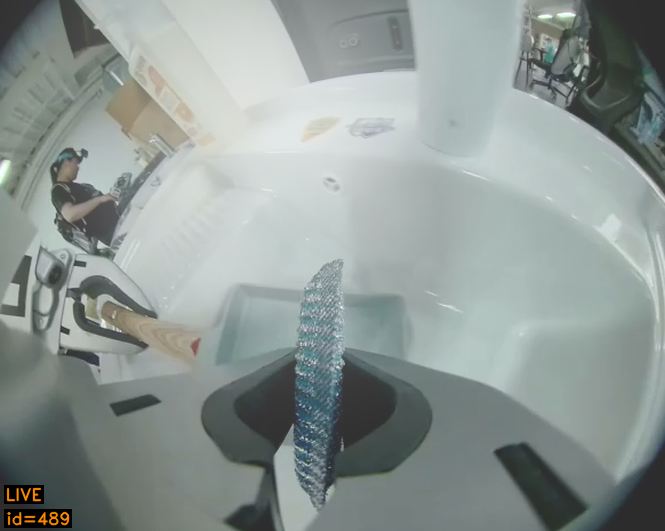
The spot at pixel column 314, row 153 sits 13.2 cm from the camera.
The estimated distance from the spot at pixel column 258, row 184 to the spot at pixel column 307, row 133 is 11.1 cm.
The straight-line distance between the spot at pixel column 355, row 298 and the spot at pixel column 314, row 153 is 15.6 cm.
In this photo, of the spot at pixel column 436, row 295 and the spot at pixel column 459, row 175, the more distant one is the spot at pixel column 436, row 295.
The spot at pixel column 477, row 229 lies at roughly 9.9 cm from the camera.
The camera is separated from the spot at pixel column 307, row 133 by 14.6 cm.
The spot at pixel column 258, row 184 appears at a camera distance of 22.0 cm.
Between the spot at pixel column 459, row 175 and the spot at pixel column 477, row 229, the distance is 4.1 cm.
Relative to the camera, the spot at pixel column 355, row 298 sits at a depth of 20.0 cm.
